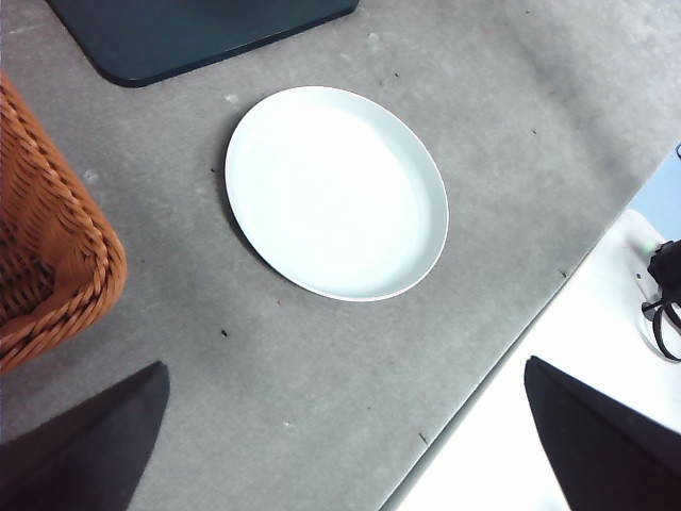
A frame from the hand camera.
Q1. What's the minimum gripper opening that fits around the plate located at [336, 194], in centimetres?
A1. The plate located at [336, 194] measures 18.8cm across.

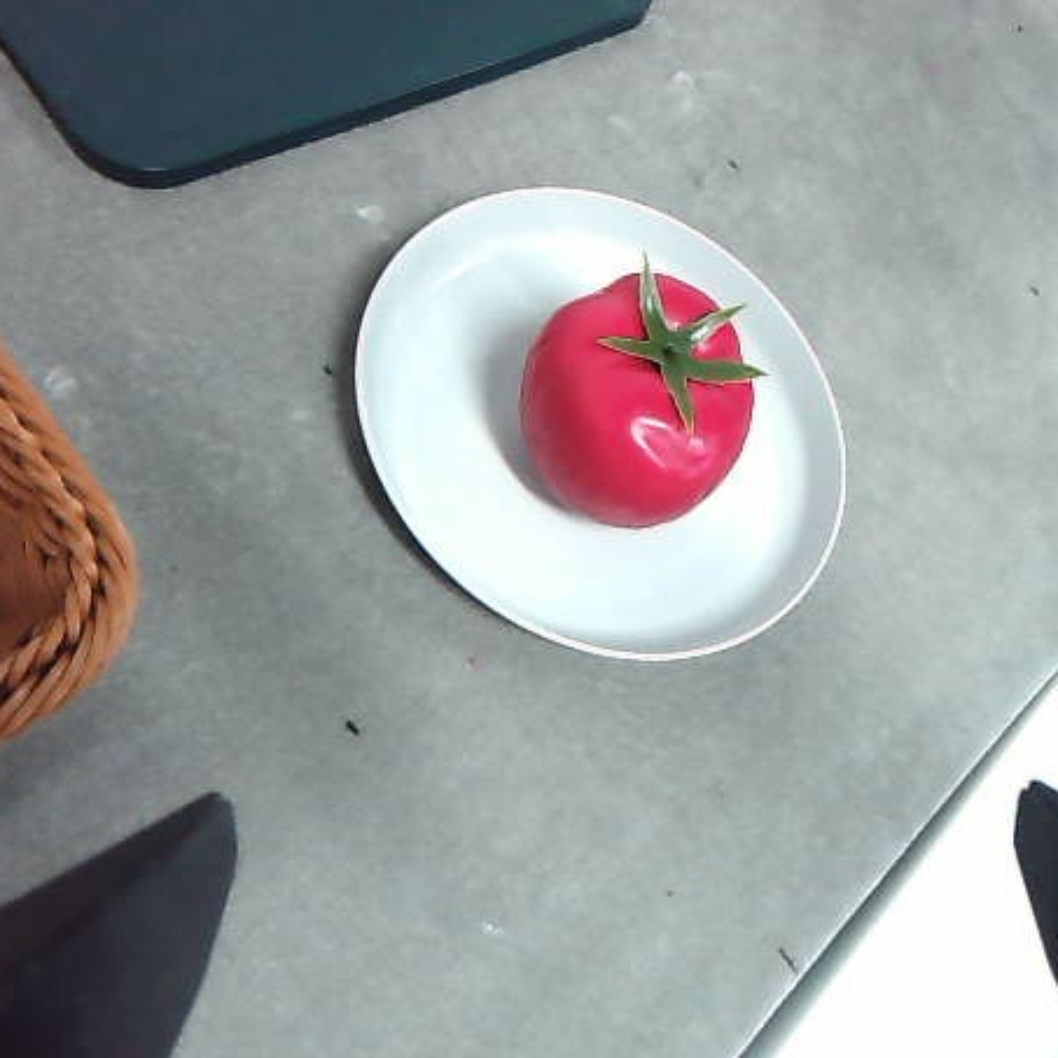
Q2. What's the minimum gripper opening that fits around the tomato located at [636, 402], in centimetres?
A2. The tomato located at [636, 402] measures 7.7cm across.

